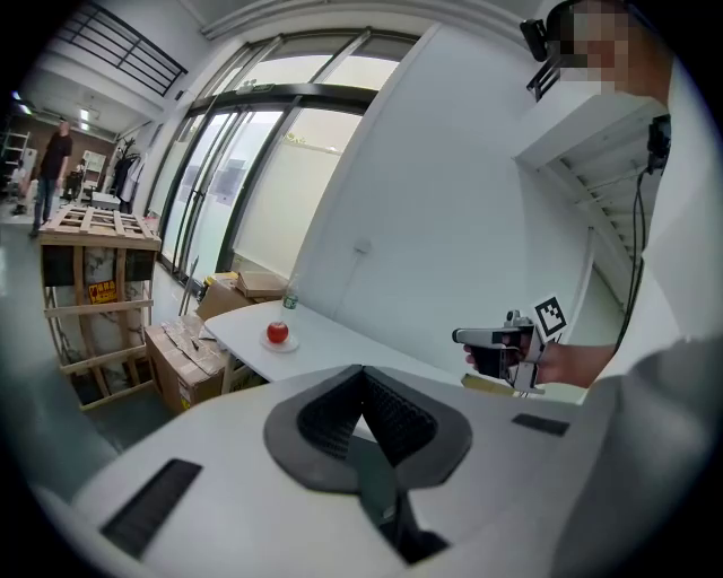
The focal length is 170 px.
(1) Is the point at <368, 283> or the point at <501, 340> the nearer one?
Solution: The point at <501, 340>.
(2) Is the point at <507, 325> or the point at <258, 233> the nearer one?
Solution: The point at <507, 325>.
(3) Is the point at <284, 237> or the point at <476, 270> the nearer one?
Solution: The point at <476, 270>.
(4) If I'm looking through this camera, how far away is the point at <308, 192>? In mm, please.
Solution: 1322 millimetres.
